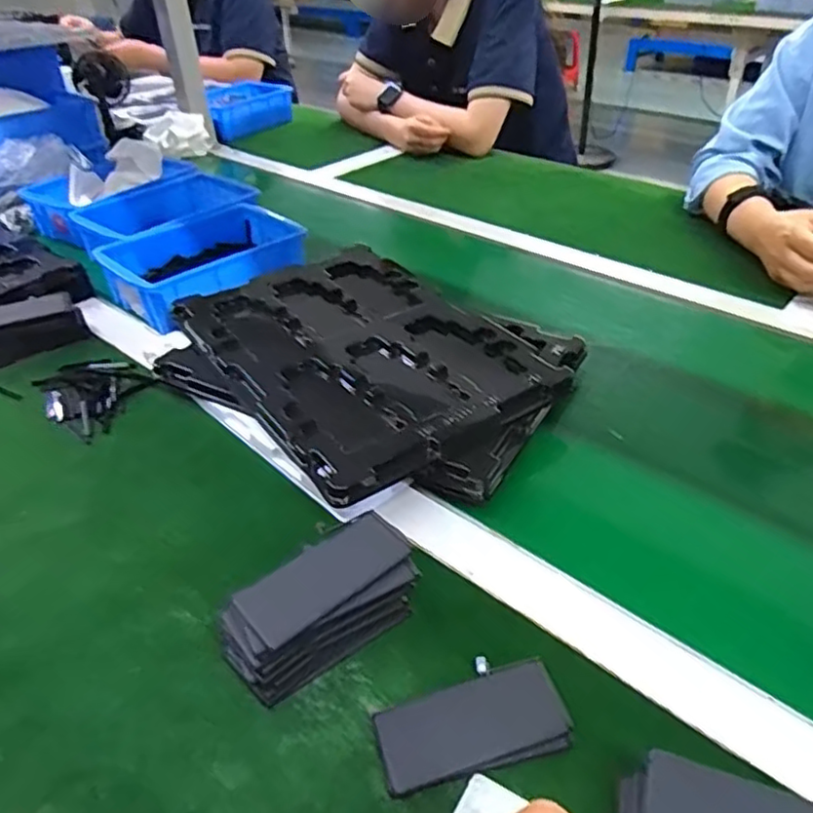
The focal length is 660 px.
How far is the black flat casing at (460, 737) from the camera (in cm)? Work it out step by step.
Edge pixels: (379, 754), (562, 699)
Real size ≈ 10.2 cm
Size in pixels = √((562 − 379)² + (754 − 699)²) = 191 px
Depth = focal length × real size ÷ size in pixels = 660 × 10.2 ÷ 191 = 35.2 cm
